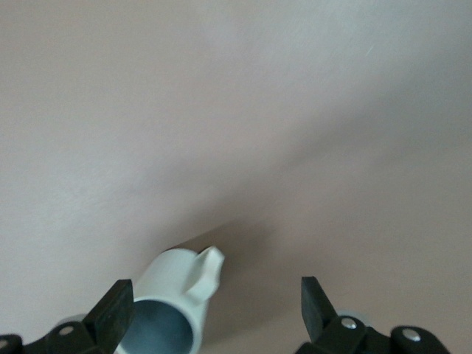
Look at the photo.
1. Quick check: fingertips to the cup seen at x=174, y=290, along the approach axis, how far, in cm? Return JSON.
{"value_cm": 8.7}
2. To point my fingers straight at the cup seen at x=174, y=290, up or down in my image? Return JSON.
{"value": "down"}
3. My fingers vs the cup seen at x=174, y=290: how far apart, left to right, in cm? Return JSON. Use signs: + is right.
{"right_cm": -4.5}
